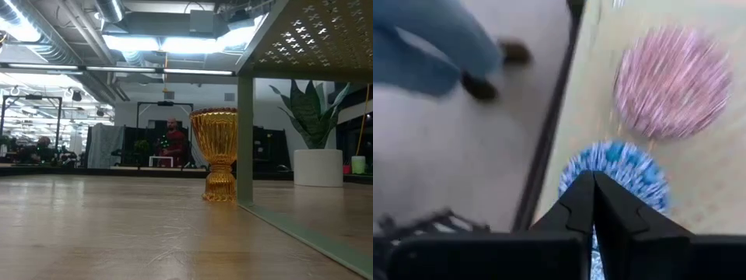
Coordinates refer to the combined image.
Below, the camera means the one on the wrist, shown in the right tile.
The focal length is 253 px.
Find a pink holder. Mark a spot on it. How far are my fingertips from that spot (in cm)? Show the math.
Where the fingertips would meet: pixel (595, 181), depth: about 10.9 cm
Pink holder: pixel (673, 79), depth: about 13.8 cm
Ahead = object depth - fingertip depth = 13.8 - 10.9 = 2.9 cm
Right of the fingertips: about 4.6 cm
Down from the fingertips: about -5.1 cm
Total distance = sqrt(ahead^2 + right^2 + down^2) = sqrt(2.9^2 + 4.6^2 + (-5.1)^2) = 7.5 cm
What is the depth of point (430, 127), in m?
1.278
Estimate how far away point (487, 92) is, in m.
1.188
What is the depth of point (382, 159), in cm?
132.1
